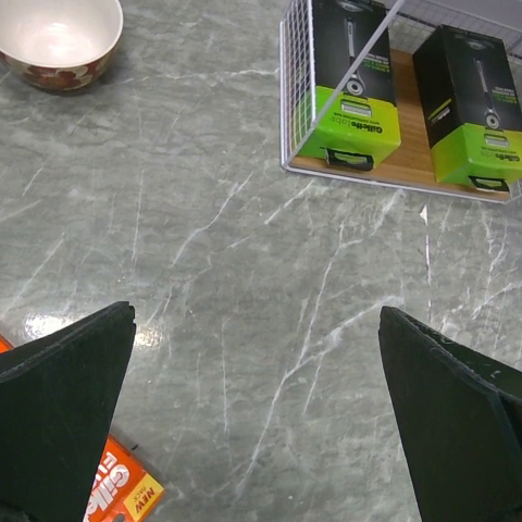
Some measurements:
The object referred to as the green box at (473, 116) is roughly 20 centimetres long.
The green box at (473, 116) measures 11 centimetres across.
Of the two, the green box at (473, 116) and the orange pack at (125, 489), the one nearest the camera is the orange pack.
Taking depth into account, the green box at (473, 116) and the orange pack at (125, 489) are 49 centimetres apart.
